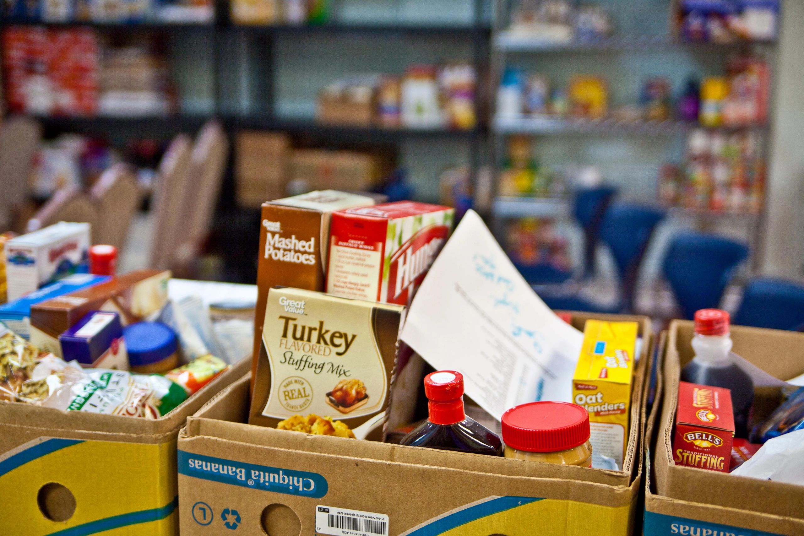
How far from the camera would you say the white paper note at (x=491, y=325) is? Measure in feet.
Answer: 4.3 feet
